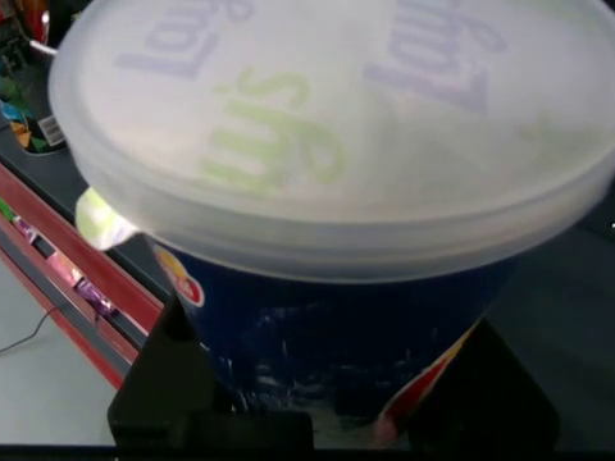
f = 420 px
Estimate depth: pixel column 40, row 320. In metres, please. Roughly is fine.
1.27 metres
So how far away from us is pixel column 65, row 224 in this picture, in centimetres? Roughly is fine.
39 centimetres
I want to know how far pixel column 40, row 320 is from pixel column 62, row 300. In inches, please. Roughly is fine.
5 inches
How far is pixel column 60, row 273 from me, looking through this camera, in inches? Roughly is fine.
33 inches
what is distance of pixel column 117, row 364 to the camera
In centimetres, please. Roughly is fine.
111 centimetres
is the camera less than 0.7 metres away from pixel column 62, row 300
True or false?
false
